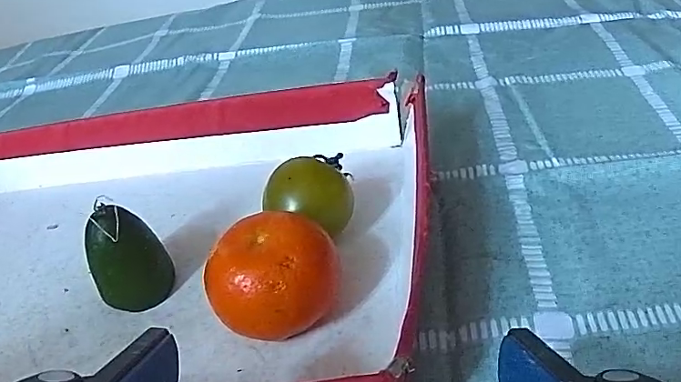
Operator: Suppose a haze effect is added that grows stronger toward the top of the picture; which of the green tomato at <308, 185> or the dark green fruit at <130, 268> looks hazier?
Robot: the green tomato
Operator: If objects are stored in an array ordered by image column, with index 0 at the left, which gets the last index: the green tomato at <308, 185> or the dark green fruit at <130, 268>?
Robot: the green tomato
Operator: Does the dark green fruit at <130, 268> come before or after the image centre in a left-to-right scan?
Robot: before
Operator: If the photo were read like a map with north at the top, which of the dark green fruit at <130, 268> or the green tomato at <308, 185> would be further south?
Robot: the dark green fruit
